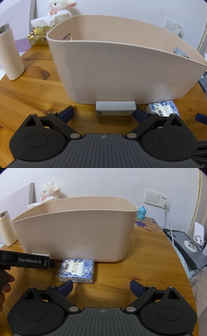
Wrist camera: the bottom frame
Operator: From the camera, how far is the blue-and-white patterned packet at (76, 270) in cm?
Robot: Looks like 17 cm.
Operator: From the camera, how far is the blue figurine at (141, 212) in cm?
Robot: Looks like 44 cm.
Operator: From the camera, how far is the table at (142, 266) in cm?
Robot: Looks like 21 cm.
Operator: From the camera, how far is pixel (164, 269) in cm?
Robot: Looks like 20 cm.
